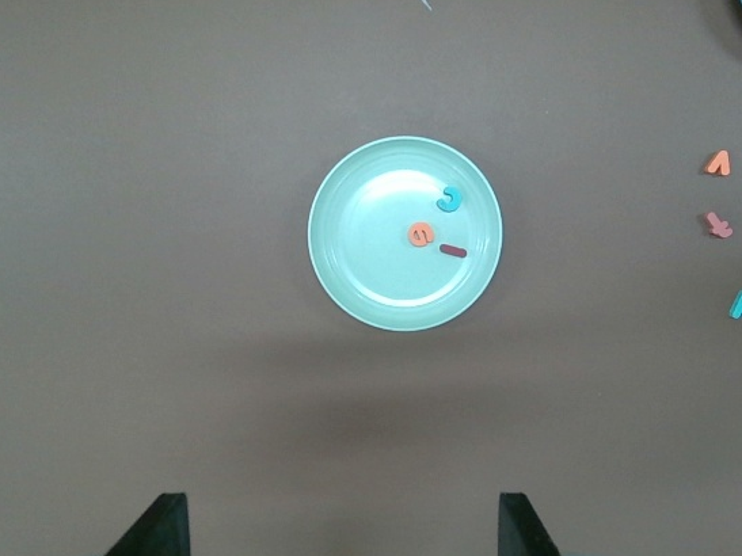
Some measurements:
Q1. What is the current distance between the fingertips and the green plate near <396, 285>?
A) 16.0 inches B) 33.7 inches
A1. A

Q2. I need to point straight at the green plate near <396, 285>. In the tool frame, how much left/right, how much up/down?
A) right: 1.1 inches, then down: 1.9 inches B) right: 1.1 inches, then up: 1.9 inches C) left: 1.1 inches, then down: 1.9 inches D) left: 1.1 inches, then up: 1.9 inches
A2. B

